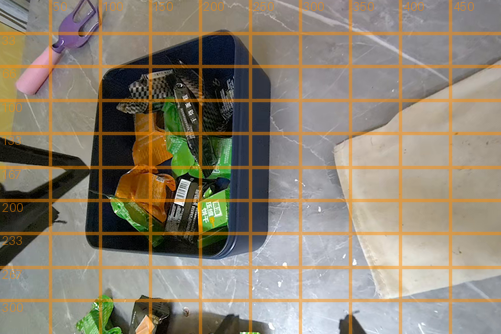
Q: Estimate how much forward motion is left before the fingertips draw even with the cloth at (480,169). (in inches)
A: 3.8 in
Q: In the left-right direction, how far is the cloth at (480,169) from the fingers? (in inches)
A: Right 5.6 in
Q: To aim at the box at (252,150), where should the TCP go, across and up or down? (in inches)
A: Left 1.2 in; up 1.2 in
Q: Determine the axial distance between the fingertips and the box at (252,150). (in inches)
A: 5.6 in
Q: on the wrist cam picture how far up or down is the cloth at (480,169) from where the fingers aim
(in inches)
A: Up 1.2 in
